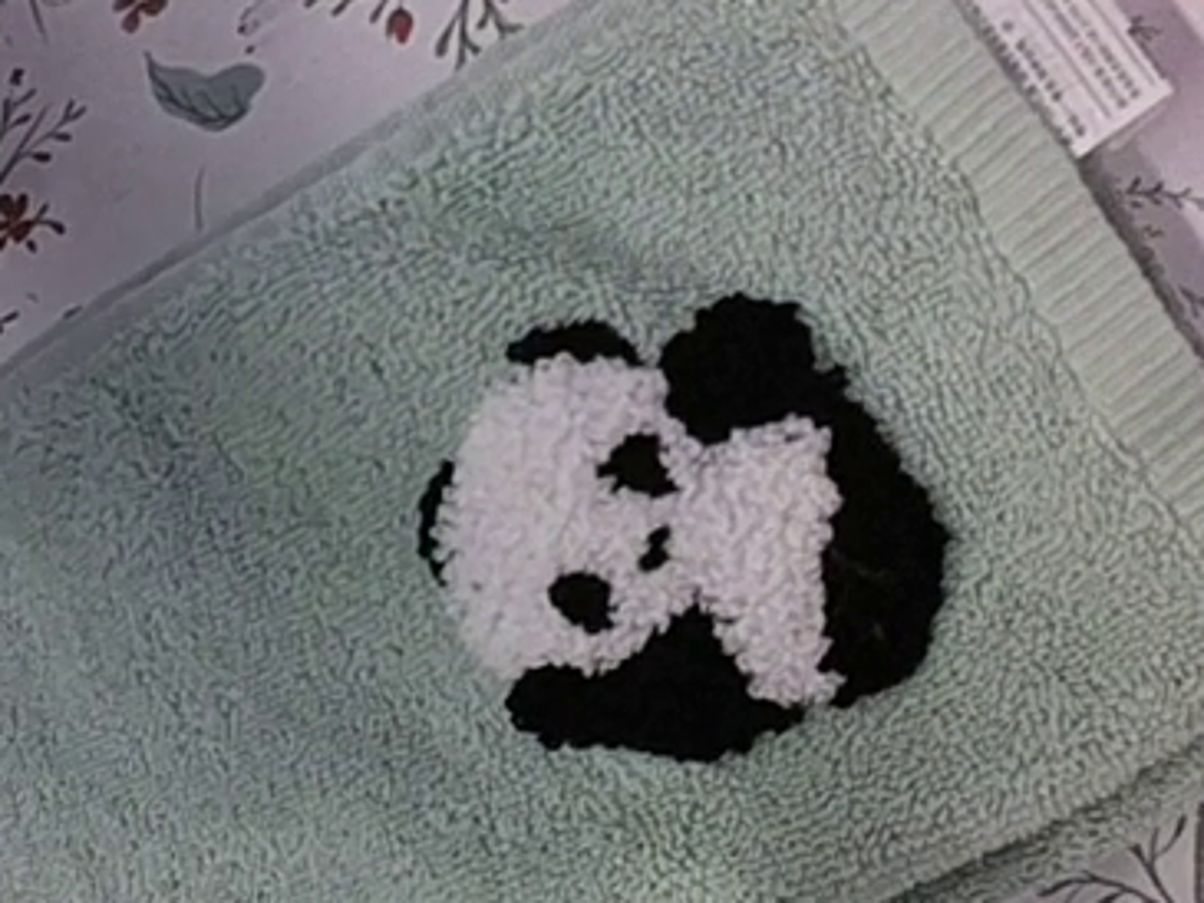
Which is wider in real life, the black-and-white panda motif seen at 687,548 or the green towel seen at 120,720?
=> the green towel
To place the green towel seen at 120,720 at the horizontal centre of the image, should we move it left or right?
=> right
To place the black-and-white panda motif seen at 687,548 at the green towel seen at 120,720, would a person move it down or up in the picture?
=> down
